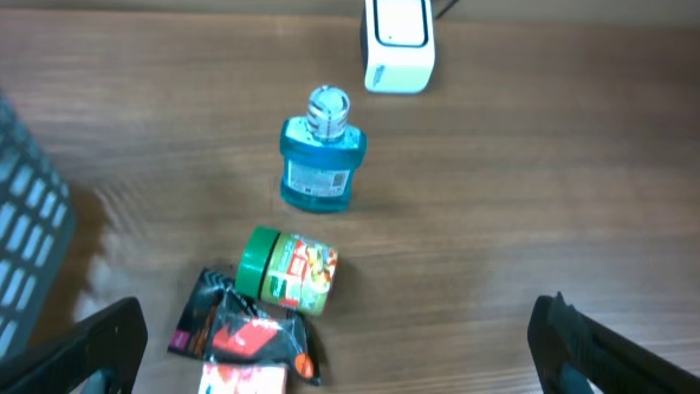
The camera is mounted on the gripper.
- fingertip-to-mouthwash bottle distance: 23.3 cm
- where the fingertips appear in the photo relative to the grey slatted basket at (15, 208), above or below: Below
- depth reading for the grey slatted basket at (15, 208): 28.3 cm
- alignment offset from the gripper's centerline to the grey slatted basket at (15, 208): Left: 24.1 cm; down: 7.1 cm
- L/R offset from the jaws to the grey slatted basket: Left: 24.1 cm
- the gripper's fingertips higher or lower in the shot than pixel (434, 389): Higher
